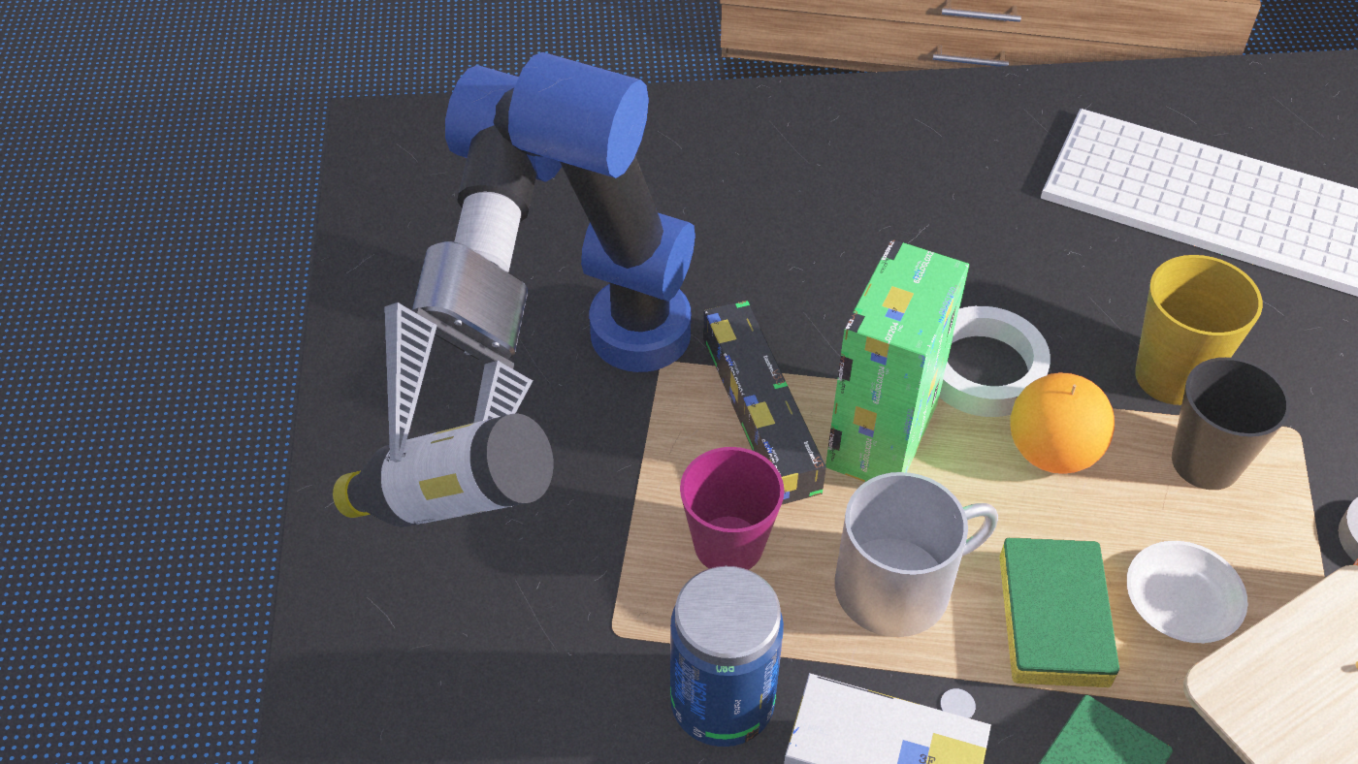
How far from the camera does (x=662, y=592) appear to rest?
3.644 feet

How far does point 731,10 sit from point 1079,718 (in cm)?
178.3

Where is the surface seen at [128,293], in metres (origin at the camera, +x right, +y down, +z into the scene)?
(-0.901, -0.145, 2.396)

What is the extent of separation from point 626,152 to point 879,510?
0.337 meters

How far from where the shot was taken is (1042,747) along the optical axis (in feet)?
3.391

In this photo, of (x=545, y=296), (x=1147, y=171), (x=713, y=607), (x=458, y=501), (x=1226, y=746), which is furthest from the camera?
(x=1147, y=171)

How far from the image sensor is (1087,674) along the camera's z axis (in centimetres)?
104.8

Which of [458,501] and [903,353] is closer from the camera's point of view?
[458,501]

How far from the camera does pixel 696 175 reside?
140.5 cm

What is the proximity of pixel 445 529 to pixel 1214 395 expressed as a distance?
62.2 centimetres

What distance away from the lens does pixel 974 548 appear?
1.107 metres

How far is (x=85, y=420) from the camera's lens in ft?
7.314

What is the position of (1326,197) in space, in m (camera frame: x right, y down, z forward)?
(0.604, -0.172, 1.365)

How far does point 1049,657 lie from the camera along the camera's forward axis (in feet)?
3.439

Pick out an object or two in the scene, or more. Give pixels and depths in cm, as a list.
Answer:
- bowl (1186, 591): 110.9 cm

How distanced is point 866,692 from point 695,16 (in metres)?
2.102

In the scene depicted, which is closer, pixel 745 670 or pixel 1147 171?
pixel 745 670

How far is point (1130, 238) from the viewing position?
1354mm
